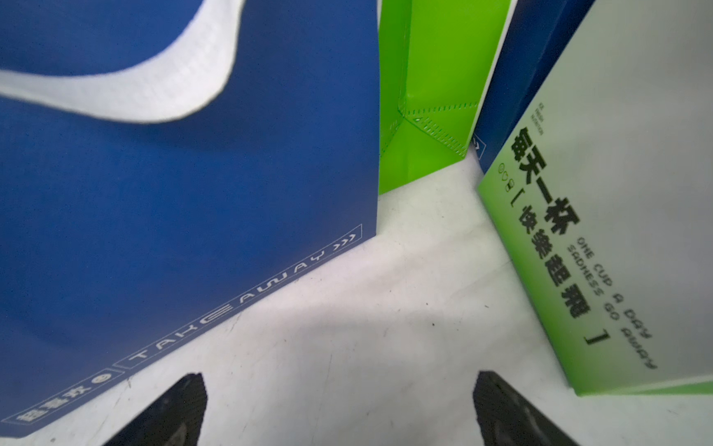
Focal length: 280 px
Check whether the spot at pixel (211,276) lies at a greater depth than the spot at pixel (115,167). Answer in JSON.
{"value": true}
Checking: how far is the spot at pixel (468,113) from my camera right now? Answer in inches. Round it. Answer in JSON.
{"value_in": 7}
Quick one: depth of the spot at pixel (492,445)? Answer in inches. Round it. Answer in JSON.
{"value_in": 3}
